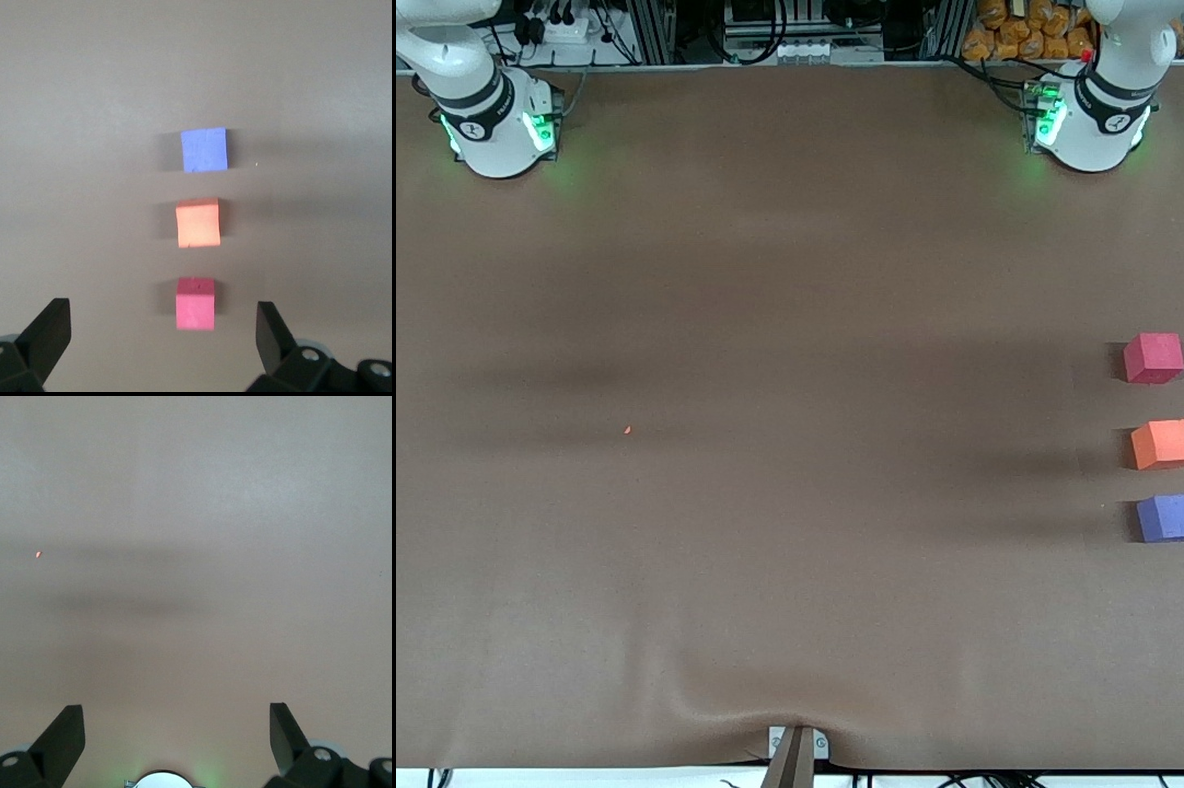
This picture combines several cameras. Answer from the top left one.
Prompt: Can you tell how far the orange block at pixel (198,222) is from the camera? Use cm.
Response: 47 centimeters.

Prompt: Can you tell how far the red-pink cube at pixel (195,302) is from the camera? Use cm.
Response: 49 centimeters.

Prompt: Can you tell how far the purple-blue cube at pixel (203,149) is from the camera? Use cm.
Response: 44 centimeters.

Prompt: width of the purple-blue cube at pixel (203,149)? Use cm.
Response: 6 centimeters.

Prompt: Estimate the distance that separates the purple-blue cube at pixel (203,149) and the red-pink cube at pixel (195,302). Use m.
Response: 0.24 meters.

